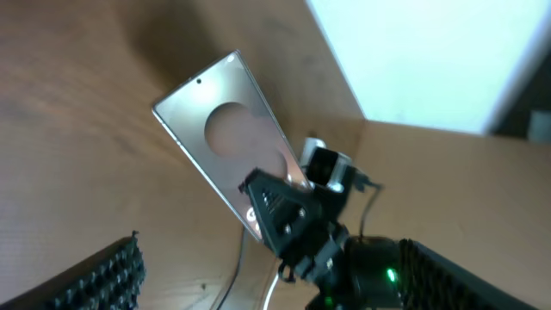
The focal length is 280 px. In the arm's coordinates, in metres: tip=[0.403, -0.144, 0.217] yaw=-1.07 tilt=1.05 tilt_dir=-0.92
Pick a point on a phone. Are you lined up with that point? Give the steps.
Phone: at (215, 115)
Going straight down, the gripper lands at: (7, 149)
Error right in the picture ≈ 0.090 m
Error up in the picture ≈ 0.023 m
Picture right, in the arm's axes = (cos(yaw), sin(yaw)) = (cos(-1.07), sin(-1.07)) = (0.480, -0.877)
Picture up, in the arm's axes = (-sin(yaw), cos(yaw)) = (0.877, 0.480)
Move = error right × picture right + error up × picture up = 0.090 × (0.480, -0.877) + 0.023 × (0.877, 0.480) = (0.063, -0.068) m
Target = tip + move = (0.403, -0.144) + (0.063, -0.068) = (0.466, -0.212) m
Length of the move = √(0.063² + (-0.068)²) = 0.093 m
Lined up (within 0.02 m)? 0.093 ≥ 0.02, so no
